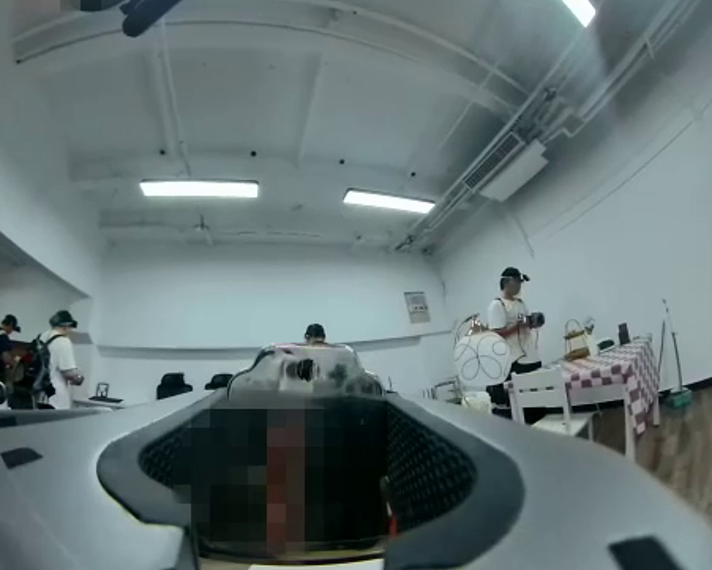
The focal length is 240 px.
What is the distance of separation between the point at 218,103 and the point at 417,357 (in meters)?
4.254

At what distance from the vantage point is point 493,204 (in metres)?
3.334

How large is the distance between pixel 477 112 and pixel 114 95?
384.3 centimetres

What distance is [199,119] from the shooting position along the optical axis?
1.682 meters

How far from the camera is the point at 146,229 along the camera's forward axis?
2.374 meters

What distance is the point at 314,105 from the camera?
189.4 centimetres

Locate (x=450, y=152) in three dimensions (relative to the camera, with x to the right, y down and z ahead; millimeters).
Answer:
(1300, -1696, 2847)

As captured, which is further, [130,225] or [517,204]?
[517,204]

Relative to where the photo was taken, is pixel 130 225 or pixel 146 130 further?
pixel 130 225

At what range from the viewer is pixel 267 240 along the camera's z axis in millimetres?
3323

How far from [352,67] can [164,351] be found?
380.5 cm

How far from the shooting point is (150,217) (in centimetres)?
237.7

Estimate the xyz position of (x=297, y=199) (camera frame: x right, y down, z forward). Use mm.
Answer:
(-762, -1156, 3005)

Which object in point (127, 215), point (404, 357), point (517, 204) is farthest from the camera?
point (404, 357)

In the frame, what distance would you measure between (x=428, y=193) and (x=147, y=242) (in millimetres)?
4307

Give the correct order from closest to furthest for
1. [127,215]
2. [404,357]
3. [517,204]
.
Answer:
[127,215] → [517,204] → [404,357]

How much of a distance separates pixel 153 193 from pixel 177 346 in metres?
1.889

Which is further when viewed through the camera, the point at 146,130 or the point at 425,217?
the point at 425,217

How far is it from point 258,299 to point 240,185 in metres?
1.621

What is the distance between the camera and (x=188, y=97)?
4.748 ft

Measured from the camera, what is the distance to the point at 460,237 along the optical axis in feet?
13.063

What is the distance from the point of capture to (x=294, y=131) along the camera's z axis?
2.151 metres

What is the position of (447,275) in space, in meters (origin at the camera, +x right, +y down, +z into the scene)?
(1.668, -0.160, 4.320)
